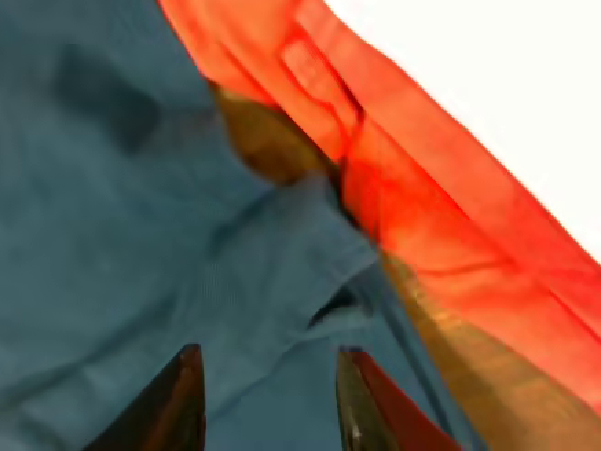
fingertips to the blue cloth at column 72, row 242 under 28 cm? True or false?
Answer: true
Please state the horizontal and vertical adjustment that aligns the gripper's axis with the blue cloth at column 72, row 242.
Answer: left by 10.0 cm; down by 3.4 cm
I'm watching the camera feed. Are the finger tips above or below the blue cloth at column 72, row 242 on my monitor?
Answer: below
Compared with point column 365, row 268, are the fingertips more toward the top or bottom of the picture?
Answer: bottom
